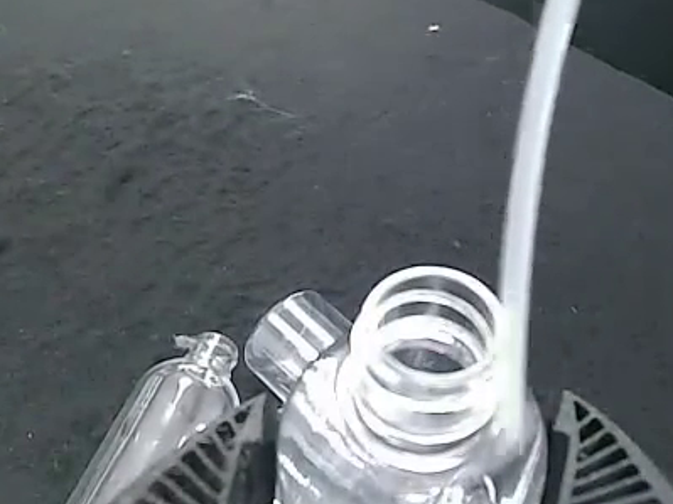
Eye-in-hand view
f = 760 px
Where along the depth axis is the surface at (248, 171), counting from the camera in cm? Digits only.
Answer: 39.2
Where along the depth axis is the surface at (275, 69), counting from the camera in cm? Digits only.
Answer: 44.8
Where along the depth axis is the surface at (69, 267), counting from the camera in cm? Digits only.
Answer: 34.8
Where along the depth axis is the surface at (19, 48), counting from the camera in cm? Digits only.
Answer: 45.2
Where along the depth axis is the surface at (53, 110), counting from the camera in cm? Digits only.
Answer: 41.7
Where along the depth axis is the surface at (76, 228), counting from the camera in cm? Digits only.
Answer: 36.3
